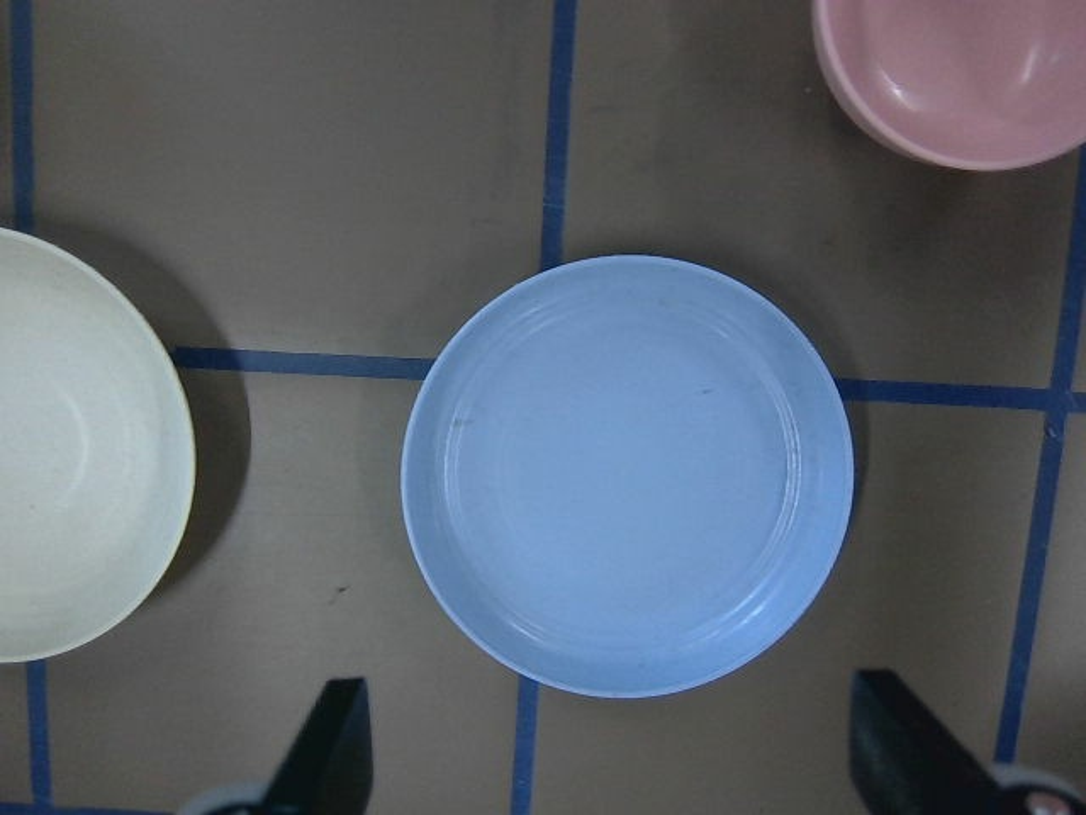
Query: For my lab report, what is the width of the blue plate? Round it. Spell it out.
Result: Eight inches
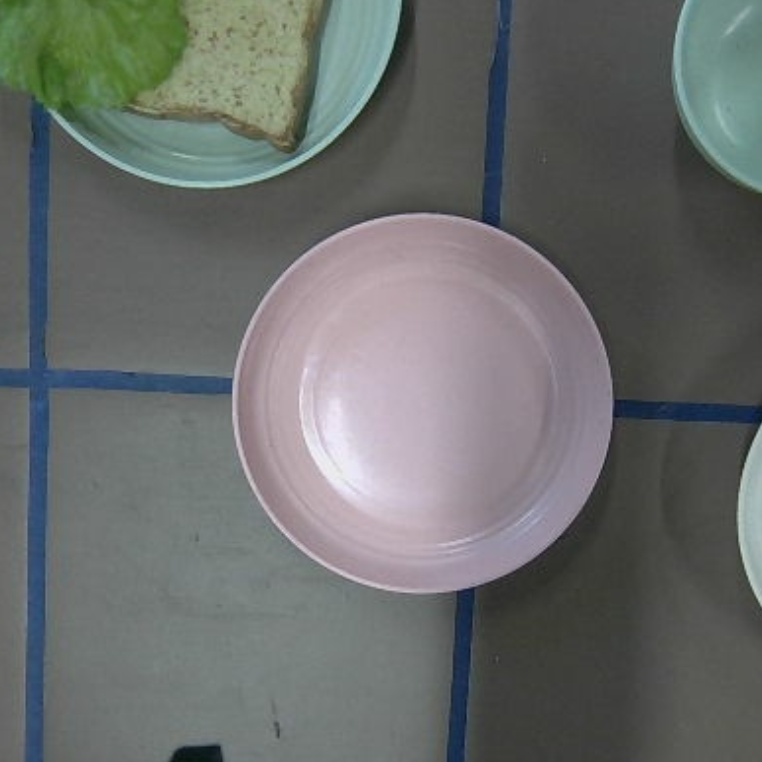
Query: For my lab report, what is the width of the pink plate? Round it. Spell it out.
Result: Eight inches
